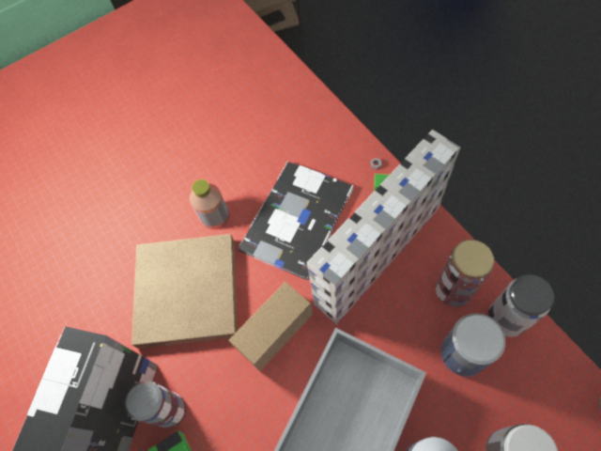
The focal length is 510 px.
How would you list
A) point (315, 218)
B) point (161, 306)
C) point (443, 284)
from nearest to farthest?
point (443, 284) → point (161, 306) → point (315, 218)

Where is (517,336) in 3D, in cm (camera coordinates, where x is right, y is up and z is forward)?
(35.6, -18.2, 84.1)

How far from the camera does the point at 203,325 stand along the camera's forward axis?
2.818ft

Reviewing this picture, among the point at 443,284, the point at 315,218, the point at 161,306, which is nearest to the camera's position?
the point at 443,284

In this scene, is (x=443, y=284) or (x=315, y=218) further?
(x=315, y=218)

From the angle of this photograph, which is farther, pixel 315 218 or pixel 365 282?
pixel 315 218

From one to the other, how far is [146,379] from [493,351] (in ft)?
1.762

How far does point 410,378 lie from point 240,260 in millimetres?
357

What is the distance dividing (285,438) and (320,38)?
2.015 m

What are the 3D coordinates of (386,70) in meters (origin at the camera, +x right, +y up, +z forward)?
(0.381, 0.684, 2.273)

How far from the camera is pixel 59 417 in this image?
0.637 meters

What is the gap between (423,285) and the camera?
35.09 inches

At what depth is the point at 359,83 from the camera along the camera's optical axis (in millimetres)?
2255

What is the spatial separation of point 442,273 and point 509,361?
0.179 meters

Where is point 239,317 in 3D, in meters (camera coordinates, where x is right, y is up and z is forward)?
(-0.105, -0.159, 0.891)

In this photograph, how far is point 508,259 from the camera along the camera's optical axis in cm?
185.3

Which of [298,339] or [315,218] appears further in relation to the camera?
[315,218]

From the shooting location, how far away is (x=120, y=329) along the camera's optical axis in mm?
898

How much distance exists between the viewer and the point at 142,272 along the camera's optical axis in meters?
0.910

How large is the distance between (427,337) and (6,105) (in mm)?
1020

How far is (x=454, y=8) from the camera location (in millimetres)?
2403

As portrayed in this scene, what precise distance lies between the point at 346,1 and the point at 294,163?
1.776 meters

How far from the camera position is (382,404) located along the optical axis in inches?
31.85
